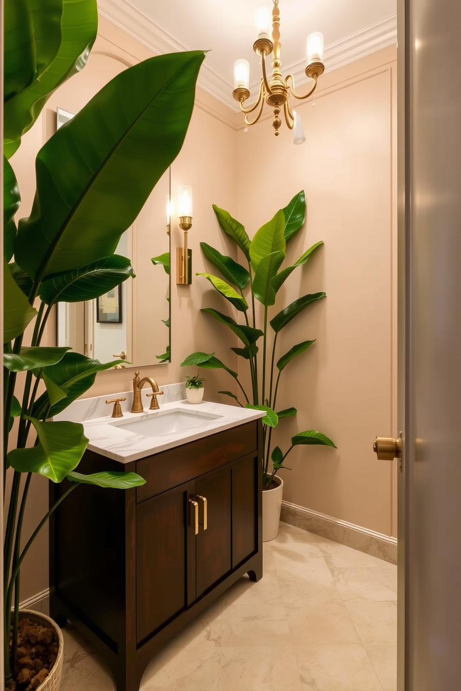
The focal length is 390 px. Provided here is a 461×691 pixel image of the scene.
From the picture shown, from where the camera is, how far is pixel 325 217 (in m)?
2.31

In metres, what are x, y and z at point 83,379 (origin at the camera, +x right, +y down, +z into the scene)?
(-0.43, 0.10, 1.12)

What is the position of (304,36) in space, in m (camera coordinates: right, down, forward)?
(0.41, -1.71, 2.12)

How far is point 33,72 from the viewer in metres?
0.62

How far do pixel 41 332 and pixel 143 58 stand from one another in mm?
1797

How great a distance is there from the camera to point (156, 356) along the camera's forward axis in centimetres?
213

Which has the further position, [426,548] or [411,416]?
[411,416]

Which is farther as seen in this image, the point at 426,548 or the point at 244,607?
the point at 244,607

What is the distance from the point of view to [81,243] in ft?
2.60

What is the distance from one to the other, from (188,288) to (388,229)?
1.17 m

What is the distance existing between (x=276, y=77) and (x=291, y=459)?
6.80 ft

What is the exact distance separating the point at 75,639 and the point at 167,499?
2.42 feet

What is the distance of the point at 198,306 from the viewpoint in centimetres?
243

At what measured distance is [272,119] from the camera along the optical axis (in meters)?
2.55

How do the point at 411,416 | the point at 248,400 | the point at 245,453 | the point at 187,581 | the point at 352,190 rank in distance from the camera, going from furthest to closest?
the point at 248,400
the point at 352,190
the point at 245,453
the point at 187,581
the point at 411,416

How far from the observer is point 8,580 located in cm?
106

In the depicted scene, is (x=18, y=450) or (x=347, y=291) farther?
(x=347, y=291)

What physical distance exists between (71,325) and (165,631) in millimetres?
1289

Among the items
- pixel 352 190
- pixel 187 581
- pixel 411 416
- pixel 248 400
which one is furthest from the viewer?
pixel 248 400

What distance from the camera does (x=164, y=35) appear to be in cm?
209

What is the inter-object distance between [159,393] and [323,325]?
3.49 feet

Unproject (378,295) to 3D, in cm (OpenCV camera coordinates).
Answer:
(82, -28, 212)

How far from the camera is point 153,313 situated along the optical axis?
2.11 metres
